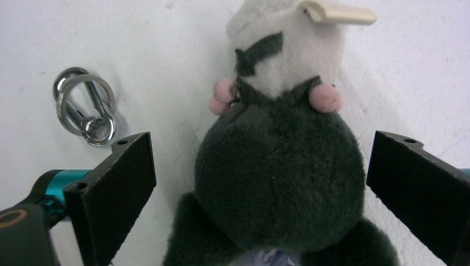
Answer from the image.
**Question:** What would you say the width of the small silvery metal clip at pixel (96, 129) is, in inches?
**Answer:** 1.2 inches

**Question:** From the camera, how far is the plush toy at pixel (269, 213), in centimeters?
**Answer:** 7.3 centimeters

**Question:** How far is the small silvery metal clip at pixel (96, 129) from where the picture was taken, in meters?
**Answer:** 0.125 meters

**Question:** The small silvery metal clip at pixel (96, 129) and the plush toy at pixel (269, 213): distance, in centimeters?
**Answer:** 10.1 centimeters

